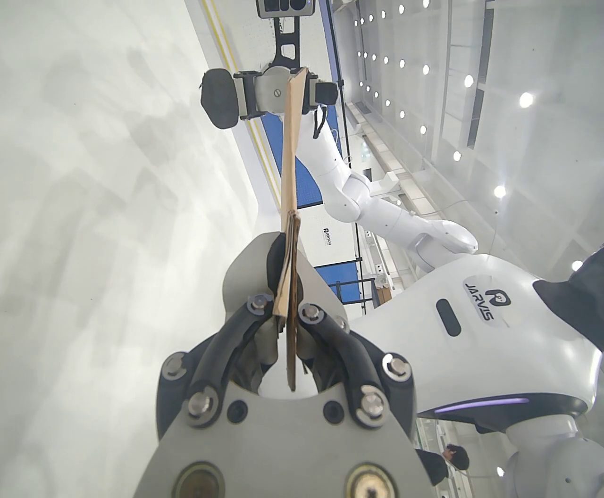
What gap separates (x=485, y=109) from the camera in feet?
11.296

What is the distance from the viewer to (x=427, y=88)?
449.6 cm

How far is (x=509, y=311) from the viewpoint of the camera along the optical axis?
32.0 centimetres

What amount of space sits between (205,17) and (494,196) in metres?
4.906

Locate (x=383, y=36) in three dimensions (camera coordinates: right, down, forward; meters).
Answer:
(2.298, -5.218, 5.082)

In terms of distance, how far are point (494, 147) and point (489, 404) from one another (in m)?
4.860

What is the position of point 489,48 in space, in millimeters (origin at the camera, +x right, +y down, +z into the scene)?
(3014, -3069, 2993)

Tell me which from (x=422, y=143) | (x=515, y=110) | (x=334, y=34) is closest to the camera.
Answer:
(x=334, y=34)

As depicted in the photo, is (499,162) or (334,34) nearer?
(334,34)

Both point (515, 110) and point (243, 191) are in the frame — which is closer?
point (243, 191)

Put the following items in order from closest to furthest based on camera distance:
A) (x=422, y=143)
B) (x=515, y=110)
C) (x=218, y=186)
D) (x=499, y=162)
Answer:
(x=218, y=186), (x=515, y=110), (x=499, y=162), (x=422, y=143)

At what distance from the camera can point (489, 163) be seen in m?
3.669

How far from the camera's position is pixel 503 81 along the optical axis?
9.727 ft

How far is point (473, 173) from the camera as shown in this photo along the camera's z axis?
405.1 centimetres

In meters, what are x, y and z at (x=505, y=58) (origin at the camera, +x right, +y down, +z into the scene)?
(3.080, -2.769, 2.809)

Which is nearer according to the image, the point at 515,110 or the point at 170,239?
the point at 170,239

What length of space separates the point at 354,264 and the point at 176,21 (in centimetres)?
375.2

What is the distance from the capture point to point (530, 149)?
2913 millimetres

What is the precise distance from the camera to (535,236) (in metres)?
3.172

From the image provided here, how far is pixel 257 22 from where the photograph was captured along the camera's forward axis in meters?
2.100

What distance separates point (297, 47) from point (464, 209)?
17.788 feet

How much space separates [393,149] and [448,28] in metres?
2.747

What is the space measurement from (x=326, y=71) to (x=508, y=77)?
2877mm
